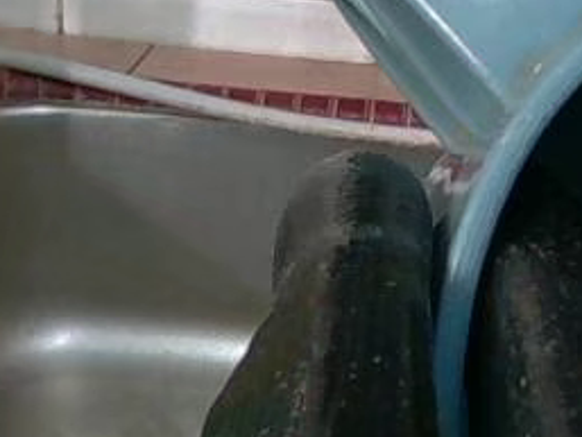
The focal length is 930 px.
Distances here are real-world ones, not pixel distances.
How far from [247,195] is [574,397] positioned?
16.94 inches

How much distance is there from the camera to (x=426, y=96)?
102 mm

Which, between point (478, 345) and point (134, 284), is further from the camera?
point (134, 284)

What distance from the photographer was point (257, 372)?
2.62 inches

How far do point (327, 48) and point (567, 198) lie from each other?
0.463 metres

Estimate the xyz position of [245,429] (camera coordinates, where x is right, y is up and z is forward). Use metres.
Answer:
(-0.003, -0.014, 0.063)

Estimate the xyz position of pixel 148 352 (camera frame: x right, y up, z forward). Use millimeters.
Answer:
(-77, -72, 518)

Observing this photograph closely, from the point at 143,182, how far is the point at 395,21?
39.9cm

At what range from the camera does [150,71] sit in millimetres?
506

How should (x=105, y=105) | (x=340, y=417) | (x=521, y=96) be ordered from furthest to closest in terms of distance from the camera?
(x=105, y=105)
(x=521, y=96)
(x=340, y=417)

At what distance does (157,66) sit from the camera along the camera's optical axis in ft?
1.675

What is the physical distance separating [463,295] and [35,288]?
0.456 meters

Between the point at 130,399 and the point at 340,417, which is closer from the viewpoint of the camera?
the point at 340,417

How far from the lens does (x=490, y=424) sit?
6.6cm

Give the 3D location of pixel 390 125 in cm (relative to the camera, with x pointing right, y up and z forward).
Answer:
(5.1, 4.8, 46.6)

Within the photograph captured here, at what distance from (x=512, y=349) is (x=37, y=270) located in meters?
0.459

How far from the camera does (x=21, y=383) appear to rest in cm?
49.8

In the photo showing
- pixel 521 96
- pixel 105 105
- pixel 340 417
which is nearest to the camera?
pixel 340 417

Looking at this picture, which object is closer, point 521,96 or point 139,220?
point 521,96

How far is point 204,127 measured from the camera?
473 millimetres

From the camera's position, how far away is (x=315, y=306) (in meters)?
0.067

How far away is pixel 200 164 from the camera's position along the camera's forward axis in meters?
0.482

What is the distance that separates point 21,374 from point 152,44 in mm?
198
